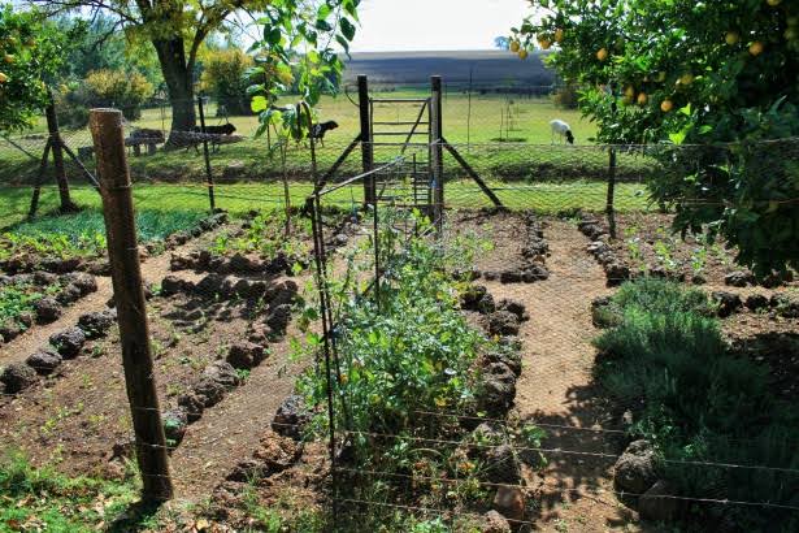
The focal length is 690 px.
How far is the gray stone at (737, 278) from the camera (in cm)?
772.3
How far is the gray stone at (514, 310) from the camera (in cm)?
725.0
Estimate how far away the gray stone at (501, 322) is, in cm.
666.4
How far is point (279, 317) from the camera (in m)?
7.11
